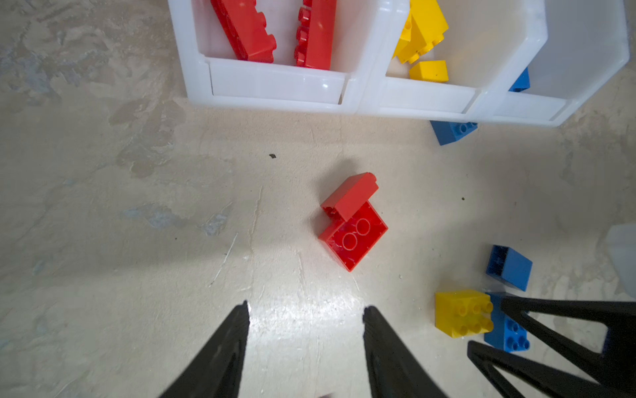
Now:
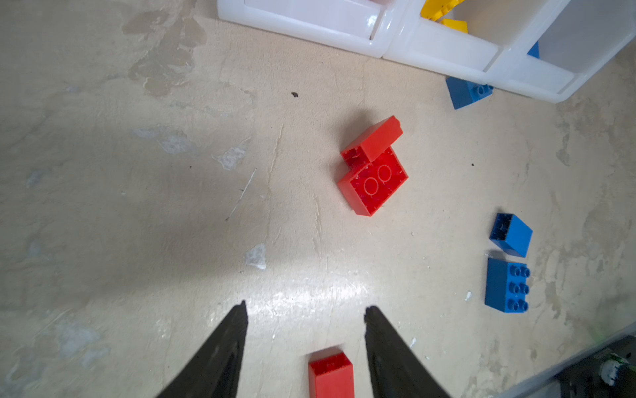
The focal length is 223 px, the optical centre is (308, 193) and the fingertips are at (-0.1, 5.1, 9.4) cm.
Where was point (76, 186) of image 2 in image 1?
[74, 269]
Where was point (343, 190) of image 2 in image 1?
[324, 243]
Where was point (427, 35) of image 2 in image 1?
[396, 91]
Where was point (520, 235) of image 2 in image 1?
[518, 268]
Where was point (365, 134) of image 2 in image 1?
[342, 189]
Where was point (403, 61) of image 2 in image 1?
[377, 115]
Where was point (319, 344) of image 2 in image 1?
[308, 395]
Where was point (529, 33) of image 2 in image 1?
[507, 73]
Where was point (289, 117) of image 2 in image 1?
[267, 179]
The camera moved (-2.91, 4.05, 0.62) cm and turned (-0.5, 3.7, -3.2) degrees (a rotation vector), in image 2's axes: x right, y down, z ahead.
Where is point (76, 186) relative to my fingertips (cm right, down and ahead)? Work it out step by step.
Same point in image 1: (74, 269)
Lens distortion: small, but non-square pixels can throw off triangulation
Estimated depth ≈ 13.1 cm
Right of the camera = (x − centre x) × depth ÷ focal length = (76 − 308) × 13.1 ÷ 223 = -13.6 cm
Down from the camera = (y − centre y) × depth ÷ focal length = (186 − 193) × 13.1 ÷ 223 = -0.4 cm
From the fingertips = (right, down, depth) − fingertips = (-13.6, -0.4, 13.1) − (-0.1, 5.1, 9.4) = (-13.5, -5.5, 3.7) cm
Between the fingers? no
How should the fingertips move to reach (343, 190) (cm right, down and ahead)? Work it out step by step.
Same point in image 1: (324, 243)
Lens distortion: small
Without the rotation = (324, 243) rotated by (0.5, -3.7, 3.2) degrees = (307, 241)
Disparity in y = 241 − 190 = 51 px
Pixels from centre = 241 − 193 = 48 px
Depth = (focal length × move down − pixels from centre × move ahead) ÷ disparity = (223 × 4.05 − 48 × 0.62) ÷ 51 = (903.15 − 29.76) ÷ 51 = 873.39 ÷ 51 = 17.1 cm
Right of the camera = (x − centre x) × depth ÷ focal length = (343 − 308) × 17.1 ÷ 223 = 2.7 cm
Down from the camera = (y − centre y) × depth ÷ focal length = (190 − 193) × 17.1 ÷ 223 = -0.2 cm
From the fingertips = (right, down, depth) − fingertips = (2.7, -0.2, 17.1) − (-0.1, 5.1, 9.4) = (2.8, -5.3, 7.7) cm
Between the fingers? no
